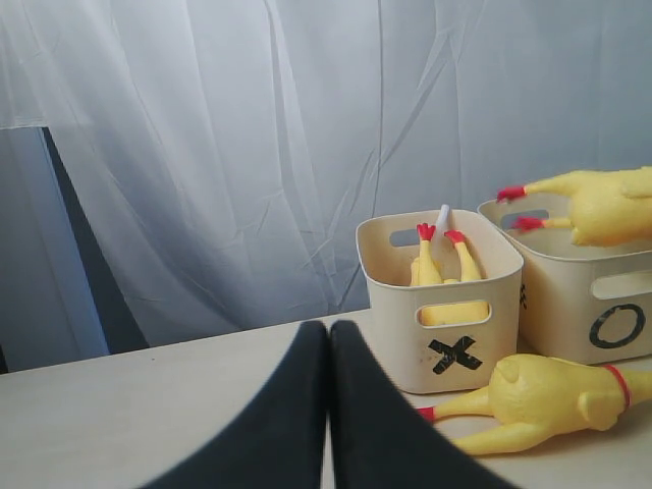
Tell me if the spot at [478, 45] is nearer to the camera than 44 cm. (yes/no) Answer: no
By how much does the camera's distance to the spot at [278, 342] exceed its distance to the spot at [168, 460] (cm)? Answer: 19.3 cm
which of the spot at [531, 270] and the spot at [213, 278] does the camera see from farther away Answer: the spot at [213, 278]
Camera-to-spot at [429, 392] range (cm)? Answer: 57.5 cm
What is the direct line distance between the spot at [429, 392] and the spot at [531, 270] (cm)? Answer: 18.4 cm
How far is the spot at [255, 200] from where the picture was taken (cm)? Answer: 87.6 cm
